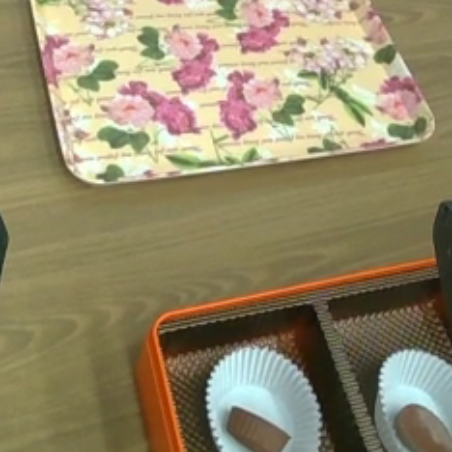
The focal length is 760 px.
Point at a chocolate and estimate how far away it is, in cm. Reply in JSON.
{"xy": [250, 431], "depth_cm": 42.2}
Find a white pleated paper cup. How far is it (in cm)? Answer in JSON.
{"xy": [254, 379], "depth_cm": 44.3}
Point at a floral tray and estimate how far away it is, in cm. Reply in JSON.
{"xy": [186, 68], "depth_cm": 59.6}
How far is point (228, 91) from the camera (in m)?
0.592
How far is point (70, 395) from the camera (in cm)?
43.0
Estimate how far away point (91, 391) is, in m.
0.434
